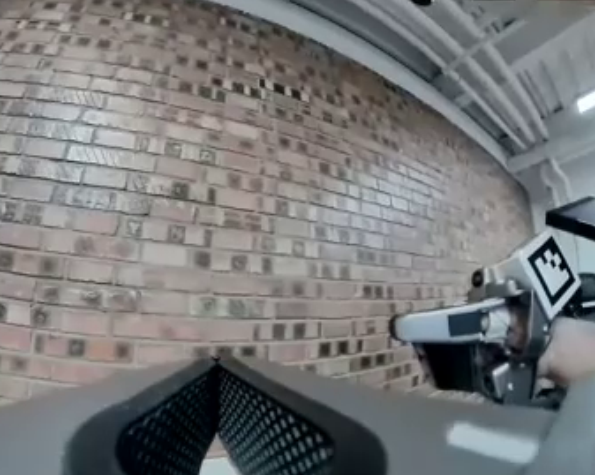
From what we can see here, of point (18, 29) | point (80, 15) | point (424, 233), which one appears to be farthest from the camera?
point (424, 233)

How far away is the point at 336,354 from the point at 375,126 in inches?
37.28

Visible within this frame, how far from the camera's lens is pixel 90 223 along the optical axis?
1.614 feet

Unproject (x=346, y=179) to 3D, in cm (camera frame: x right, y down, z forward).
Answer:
(18.5, -21.0, 100.0)

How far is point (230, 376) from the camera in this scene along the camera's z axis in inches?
3.61

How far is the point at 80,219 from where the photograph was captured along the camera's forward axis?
478 mm

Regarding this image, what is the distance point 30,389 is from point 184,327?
1.309ft

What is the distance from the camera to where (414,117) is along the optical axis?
4.717 ft

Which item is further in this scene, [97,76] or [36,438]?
[97,76]

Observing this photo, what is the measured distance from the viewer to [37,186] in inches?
16.58

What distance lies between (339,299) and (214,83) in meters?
0.805

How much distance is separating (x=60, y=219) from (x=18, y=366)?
0.365 meters

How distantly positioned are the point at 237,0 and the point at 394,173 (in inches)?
40.06

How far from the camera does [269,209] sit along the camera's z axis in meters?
0.784

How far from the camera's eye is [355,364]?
0.881 meters

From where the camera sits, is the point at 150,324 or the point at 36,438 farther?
the point at 150,324

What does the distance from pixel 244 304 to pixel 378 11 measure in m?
1.447

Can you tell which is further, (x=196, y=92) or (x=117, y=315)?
(x=196, y=92)

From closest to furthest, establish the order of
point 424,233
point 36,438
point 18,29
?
point 36,438, point 18,29, point 424,233

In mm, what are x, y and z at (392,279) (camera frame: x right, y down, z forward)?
(362, 158, 1047)

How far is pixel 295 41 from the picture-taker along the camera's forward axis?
1.037m

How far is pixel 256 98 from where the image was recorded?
842mm

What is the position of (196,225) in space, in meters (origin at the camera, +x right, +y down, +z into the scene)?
(-0.254, -0.030, 0.648)
